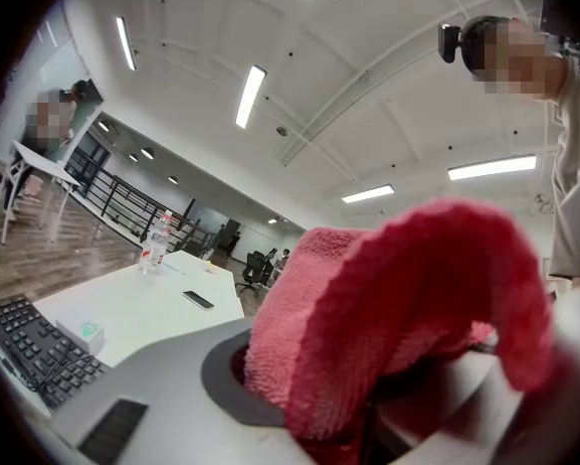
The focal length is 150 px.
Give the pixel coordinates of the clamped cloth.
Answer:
(401,285)

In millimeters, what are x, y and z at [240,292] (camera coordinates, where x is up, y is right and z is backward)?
(-1336, -1129, -3256)

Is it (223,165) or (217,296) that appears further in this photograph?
(223,165)

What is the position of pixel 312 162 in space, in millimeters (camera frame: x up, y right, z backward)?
(1615, 478, -3268)

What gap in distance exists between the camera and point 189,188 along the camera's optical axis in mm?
6266

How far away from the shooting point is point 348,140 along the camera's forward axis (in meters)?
2.357

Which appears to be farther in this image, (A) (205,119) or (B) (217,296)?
(A) (205,119)

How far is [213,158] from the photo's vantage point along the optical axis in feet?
10.106

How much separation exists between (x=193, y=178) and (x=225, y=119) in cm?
415.1

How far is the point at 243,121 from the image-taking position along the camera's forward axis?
209.5 cm

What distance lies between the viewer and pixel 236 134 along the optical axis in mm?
3217

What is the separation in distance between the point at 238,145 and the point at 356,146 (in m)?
2.629

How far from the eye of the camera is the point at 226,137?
3141 millimetres

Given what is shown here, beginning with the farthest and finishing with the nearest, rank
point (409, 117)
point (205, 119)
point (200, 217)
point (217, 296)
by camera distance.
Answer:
point (200, 217)
point (205, 119)
point (409, 117)
point (217, 296)

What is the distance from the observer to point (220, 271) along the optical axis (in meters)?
1.388

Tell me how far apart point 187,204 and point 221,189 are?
212.9 centimetres

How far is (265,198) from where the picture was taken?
3.605 meters

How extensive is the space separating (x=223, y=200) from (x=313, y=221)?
3994mm
